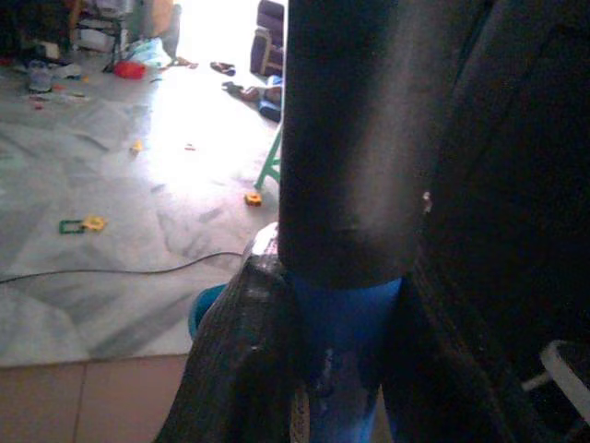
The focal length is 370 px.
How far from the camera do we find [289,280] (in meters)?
0.068

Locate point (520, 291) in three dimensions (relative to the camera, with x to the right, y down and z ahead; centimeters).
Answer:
(56.2, 18.5, 93.9)

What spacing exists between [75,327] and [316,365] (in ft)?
3.561

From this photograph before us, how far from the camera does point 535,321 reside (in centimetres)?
96.3

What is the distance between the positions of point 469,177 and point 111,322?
97.6 cm

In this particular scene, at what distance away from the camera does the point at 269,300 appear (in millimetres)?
63

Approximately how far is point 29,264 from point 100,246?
0.649ft

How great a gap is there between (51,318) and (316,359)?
1116 millimetres

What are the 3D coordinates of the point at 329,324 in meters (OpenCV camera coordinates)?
(0.006, 0.019, 0.067)

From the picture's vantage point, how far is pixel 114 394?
857 millimetres

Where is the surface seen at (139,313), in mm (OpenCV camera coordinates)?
(-437, 269, 1052)

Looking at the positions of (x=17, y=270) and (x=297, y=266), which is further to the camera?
(x=17, y=270)

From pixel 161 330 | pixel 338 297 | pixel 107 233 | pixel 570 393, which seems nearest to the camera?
pixel 338 297

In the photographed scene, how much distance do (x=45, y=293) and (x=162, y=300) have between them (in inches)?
11.90

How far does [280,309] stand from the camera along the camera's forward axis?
0.208 feet

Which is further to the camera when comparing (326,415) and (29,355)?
(29,355)

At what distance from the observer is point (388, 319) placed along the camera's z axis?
68 mm

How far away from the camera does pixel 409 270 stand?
67 mm

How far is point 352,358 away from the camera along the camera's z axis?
0.071 m

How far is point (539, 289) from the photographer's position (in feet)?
3.046

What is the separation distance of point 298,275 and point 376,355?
23 millimetres

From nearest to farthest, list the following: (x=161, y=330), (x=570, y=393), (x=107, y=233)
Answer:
(x=570, y=393) < (x=161, y=330) < (x=107, y=233)

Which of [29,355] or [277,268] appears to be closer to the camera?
[277,268]
